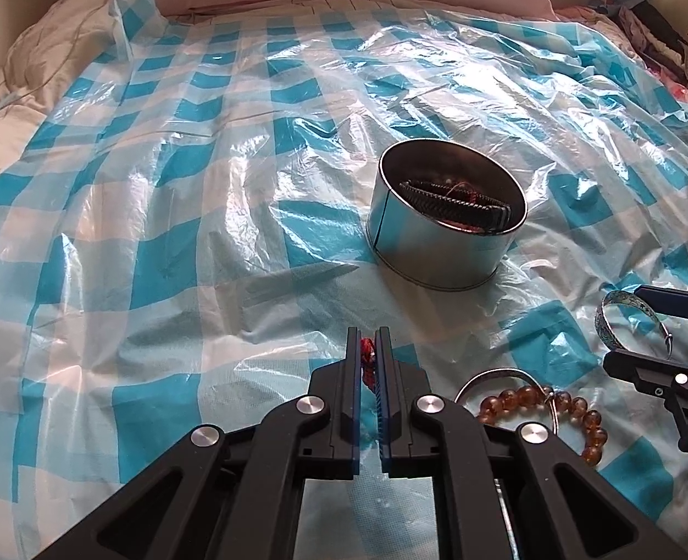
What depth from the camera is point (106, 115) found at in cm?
30.7

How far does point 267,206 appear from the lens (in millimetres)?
214

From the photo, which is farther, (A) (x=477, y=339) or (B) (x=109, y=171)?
(B) (x=109, y=171)

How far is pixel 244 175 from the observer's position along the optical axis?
0.753 feet

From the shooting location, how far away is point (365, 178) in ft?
0.813

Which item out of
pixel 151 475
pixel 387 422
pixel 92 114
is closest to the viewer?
pixel 151 475

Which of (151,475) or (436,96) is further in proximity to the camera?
(436,96)

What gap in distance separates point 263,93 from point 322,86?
0.068 m

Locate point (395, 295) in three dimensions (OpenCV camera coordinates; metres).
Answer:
(0.029, 0.009, 0.192)

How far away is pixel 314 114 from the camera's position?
0.294 metres

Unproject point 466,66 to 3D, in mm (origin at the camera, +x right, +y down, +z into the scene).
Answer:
(170, -296, 384)

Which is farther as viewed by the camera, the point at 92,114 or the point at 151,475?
the point at 92,114

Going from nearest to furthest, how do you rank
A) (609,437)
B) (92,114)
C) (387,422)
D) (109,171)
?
1. (387,422)
2. (609,437)
3. (109,171)
4. (92,114)

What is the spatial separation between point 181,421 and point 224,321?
0.061 meters

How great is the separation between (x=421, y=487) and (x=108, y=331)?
189 millimetres

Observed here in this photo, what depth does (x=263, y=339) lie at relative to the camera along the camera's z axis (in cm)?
17.4

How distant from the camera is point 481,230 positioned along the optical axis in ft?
0.556

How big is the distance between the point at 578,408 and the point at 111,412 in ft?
0.818

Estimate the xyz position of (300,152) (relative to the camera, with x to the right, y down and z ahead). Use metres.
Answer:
(-0.035, -0.099, 0.251)

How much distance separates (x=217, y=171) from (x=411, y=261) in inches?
6.16

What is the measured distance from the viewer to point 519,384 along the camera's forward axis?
16.0 cm

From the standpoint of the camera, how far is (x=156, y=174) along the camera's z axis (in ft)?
0.789

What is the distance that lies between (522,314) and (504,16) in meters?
0.843
